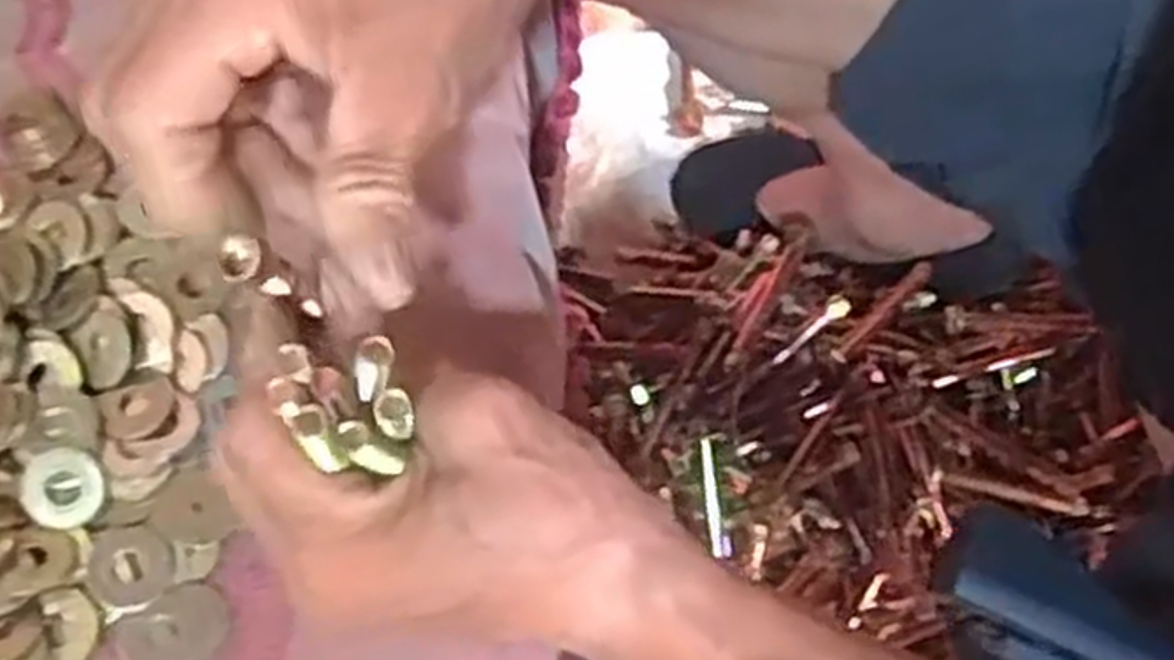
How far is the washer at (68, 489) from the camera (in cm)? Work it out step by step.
Edges: (19, 489), (106, 489)
Physical span ≈ 2.7 cm
Apparent span = 106 - 19 = 87 px
Focal length ≈ 1310 px
Distance from the camera = focal length × physical span / apparent span = 1310 × 2.7 / 87 = 40.7 cm
